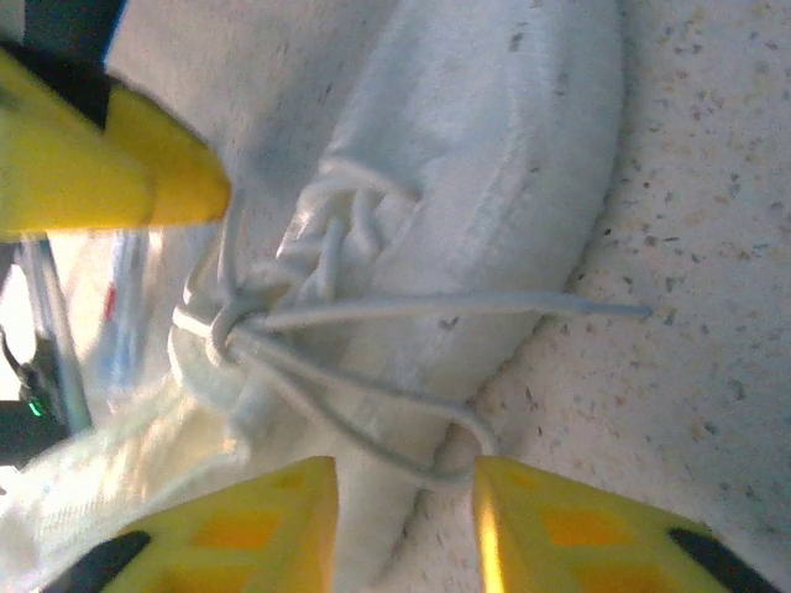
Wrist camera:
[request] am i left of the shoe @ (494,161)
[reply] Yes.
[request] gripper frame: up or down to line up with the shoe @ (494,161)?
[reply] up
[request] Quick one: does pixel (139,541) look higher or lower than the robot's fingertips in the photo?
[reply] Lower.
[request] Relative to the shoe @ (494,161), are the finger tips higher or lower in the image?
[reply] Lower.
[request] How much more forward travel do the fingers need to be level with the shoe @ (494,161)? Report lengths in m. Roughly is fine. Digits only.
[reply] 0.06
